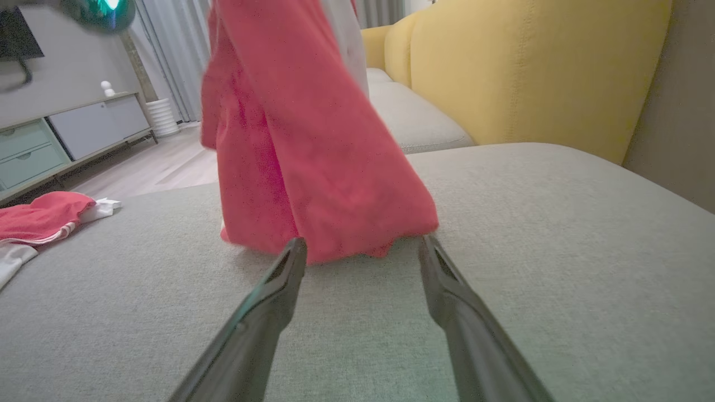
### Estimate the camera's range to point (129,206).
about 424 mm

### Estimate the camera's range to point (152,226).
about 342 mm

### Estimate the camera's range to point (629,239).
about 228 mm

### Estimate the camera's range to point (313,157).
about 186 mm

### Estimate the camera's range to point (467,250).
about 236 mm

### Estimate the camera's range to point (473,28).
about 644 mm

